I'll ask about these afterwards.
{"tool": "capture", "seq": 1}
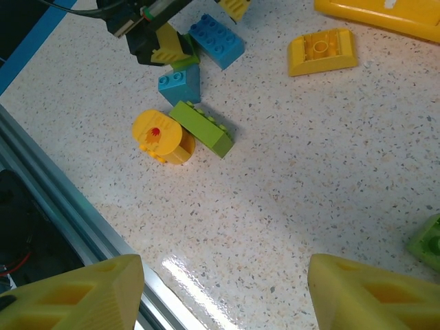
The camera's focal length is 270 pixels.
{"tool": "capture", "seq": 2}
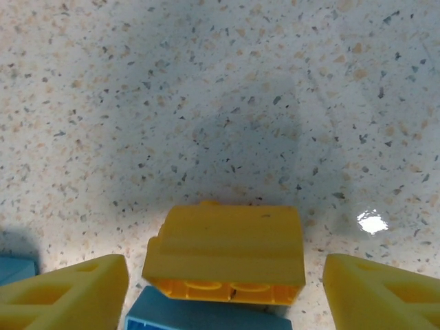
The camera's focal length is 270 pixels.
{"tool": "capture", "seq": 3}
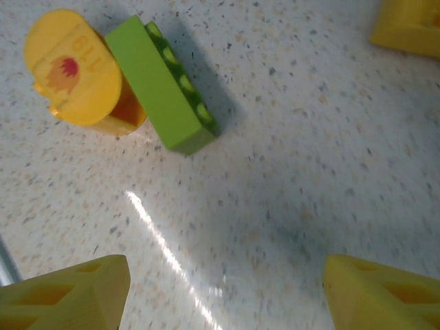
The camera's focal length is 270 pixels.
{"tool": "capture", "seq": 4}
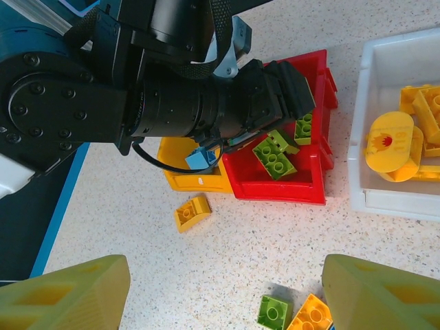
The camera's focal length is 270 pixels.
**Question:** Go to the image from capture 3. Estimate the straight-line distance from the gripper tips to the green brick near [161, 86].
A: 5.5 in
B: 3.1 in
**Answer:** B: 3.1 in

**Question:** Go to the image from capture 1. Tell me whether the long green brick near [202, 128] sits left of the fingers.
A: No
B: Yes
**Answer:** B: Yes

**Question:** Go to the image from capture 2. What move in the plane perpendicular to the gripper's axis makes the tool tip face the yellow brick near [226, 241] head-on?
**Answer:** 0.0 in right, 0.6 in up

